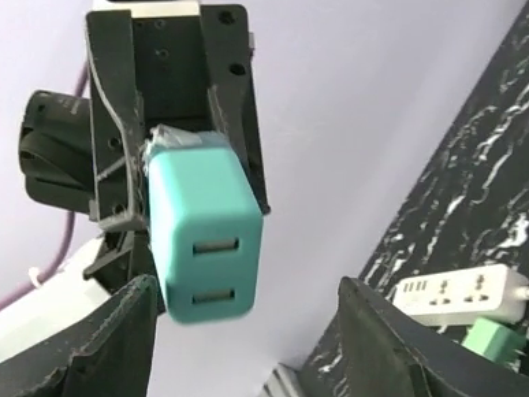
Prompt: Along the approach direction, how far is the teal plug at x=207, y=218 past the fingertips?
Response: 0.6 cm

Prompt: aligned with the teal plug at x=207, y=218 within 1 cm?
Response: no

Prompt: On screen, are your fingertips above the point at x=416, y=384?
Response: yes

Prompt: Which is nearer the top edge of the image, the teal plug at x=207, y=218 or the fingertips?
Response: the teal plug at x=207, y=218

